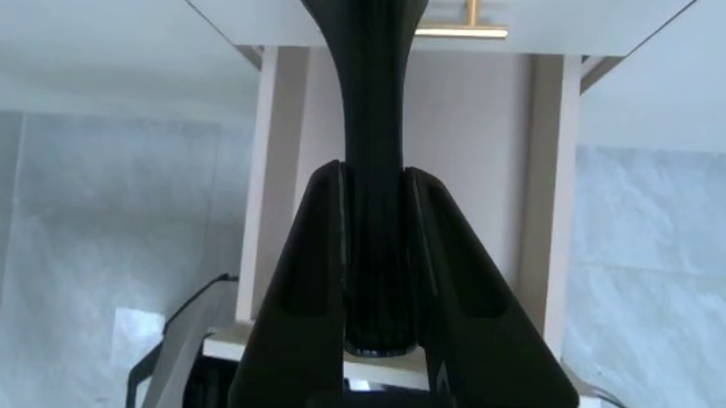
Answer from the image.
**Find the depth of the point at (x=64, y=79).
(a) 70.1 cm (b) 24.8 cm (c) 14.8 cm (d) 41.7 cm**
(a) 70.1 cm

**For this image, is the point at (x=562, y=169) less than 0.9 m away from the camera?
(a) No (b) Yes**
(b) Yes

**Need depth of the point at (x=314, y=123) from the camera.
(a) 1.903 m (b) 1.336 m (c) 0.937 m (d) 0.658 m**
(d) 0.658 m

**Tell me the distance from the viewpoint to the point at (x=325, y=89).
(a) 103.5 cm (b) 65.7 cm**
(b) 65.7 cm

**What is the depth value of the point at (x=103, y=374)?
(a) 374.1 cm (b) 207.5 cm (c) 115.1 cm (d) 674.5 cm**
(c) 115.1 cm

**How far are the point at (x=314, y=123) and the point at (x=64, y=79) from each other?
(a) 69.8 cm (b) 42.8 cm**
(b) 42.8 cm

